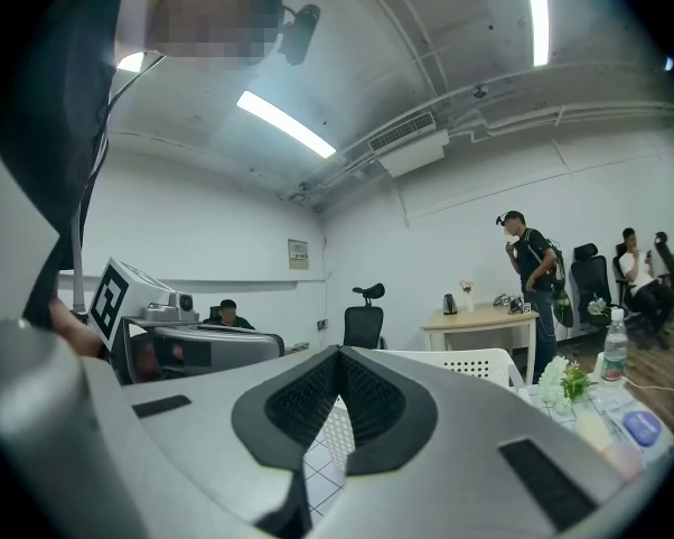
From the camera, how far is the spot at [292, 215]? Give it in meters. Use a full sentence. The estimated depth of the spot at [292, 215] from the camera is 3.25 m.
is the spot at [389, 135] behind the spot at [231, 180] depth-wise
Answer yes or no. no
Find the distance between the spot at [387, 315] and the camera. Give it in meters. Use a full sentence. The spot at [387, 315] lies at roughly 2.70 m from the camera.
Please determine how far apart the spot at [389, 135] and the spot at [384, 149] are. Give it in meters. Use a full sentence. The direct distance between the spot at [389, 135] and the spot at [384, 149] works out to 0.22 m.
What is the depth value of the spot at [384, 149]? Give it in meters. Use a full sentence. The z-distance from the camera to the spot at [384, 149] is 1.97 m.
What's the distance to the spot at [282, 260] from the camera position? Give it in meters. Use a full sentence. The estimated depth of the spot at [282, 260] from the camera is 2.91 m.
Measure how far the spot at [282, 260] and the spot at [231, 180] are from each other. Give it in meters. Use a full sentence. The distance separating the spot at [282, 260] and the spot at [231, 180] is roughly 1.61 m.
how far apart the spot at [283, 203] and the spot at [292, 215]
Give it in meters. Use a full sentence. The estimated distance from the spot at [292, 215] to the spot at [283, 203] is 0.30 m.
